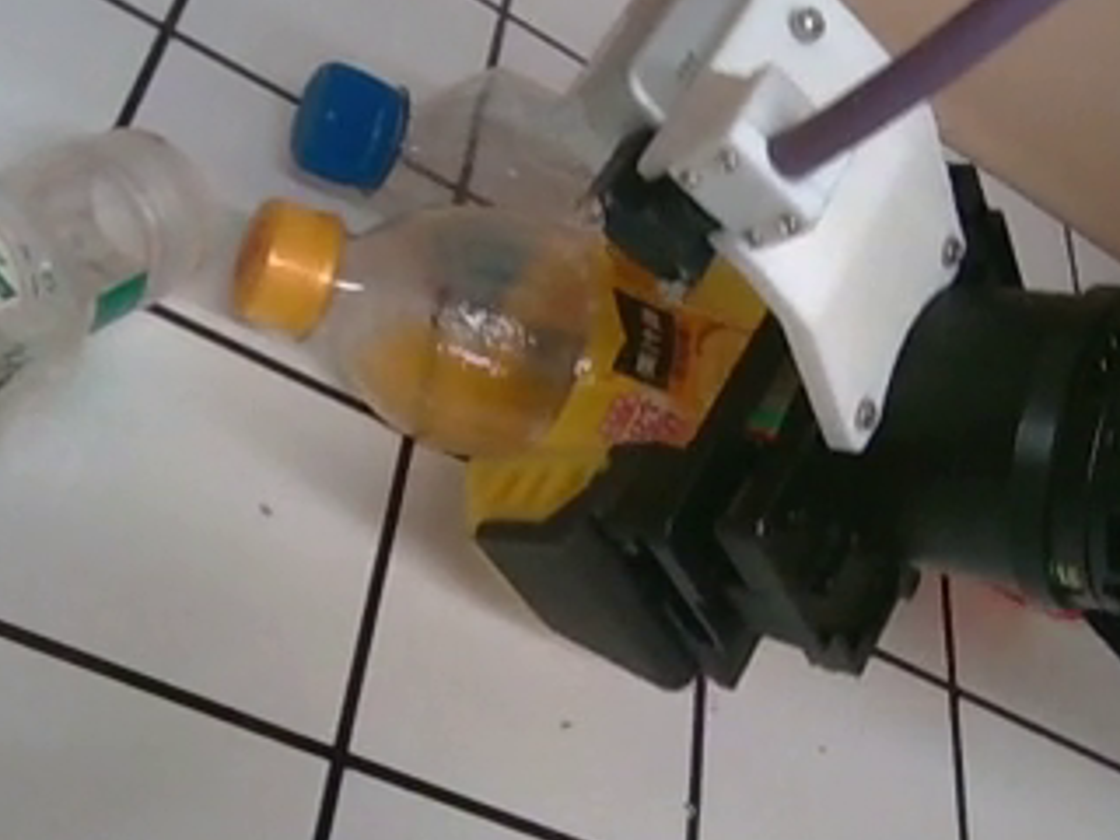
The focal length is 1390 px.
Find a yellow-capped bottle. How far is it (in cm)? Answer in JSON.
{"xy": [484, 327], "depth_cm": 31.1}
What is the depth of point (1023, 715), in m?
0.46
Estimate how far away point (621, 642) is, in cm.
29.4
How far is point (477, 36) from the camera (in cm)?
47.9
